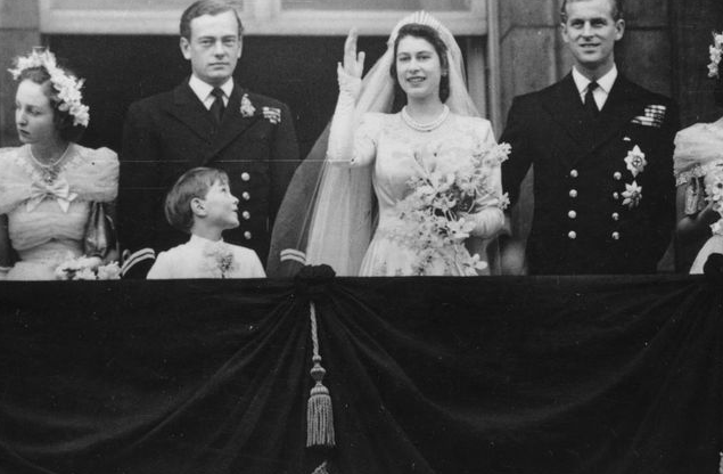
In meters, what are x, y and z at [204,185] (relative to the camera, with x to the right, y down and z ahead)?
(-0.58, -0.19, 8.03)

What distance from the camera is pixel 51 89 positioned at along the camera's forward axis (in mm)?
8255

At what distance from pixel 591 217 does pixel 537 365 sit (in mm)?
960

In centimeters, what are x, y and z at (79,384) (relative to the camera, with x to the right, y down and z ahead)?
(-96, 50, 738)

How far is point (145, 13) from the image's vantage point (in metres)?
8.84

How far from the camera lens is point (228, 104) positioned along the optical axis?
27.6 ft

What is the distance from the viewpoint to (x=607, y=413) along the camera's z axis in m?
7.51

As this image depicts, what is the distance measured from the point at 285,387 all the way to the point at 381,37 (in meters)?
2.01

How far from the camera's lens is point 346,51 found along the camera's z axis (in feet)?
28.4

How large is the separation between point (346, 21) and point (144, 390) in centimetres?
218

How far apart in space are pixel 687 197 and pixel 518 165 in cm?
65

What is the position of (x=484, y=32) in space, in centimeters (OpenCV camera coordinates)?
(51, -85, 911)

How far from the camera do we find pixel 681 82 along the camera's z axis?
891 cm

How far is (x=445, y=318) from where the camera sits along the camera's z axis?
7503 mm

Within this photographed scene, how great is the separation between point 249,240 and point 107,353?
107cm

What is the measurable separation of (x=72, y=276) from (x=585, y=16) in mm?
2255

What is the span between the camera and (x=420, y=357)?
7466 mm

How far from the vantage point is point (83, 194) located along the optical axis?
322 inches
